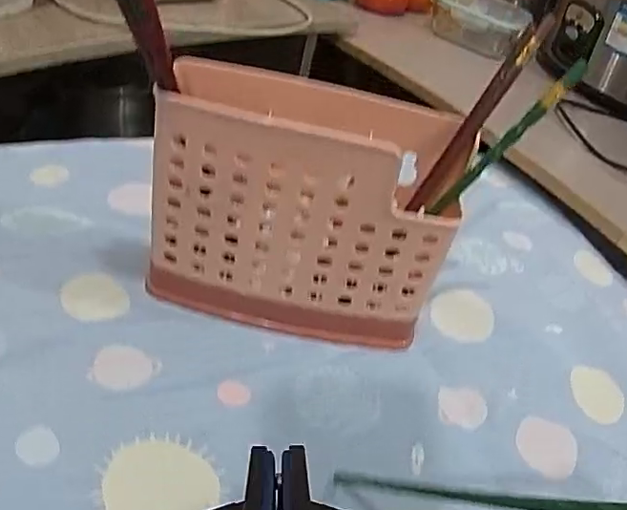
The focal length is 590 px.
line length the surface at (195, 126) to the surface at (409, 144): 13.6 cm
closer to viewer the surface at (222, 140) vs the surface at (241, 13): The surface at (222, 140)
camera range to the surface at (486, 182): 60.7 cm
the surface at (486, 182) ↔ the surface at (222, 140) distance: 37.9 cm
